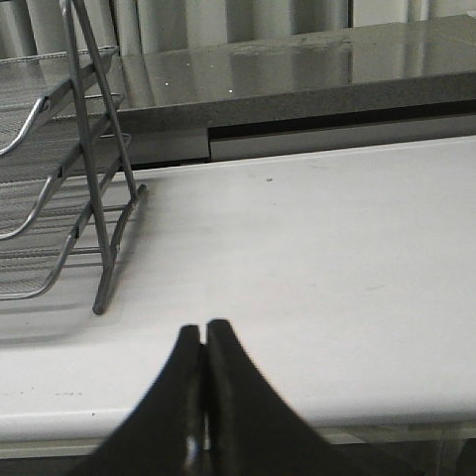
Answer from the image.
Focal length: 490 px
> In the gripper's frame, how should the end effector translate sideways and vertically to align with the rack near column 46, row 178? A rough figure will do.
13 centimeters to the left, 3 centimeters down
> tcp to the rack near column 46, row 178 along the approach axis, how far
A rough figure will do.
30 centimeters
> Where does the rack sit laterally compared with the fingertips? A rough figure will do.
13 centimeters to the left
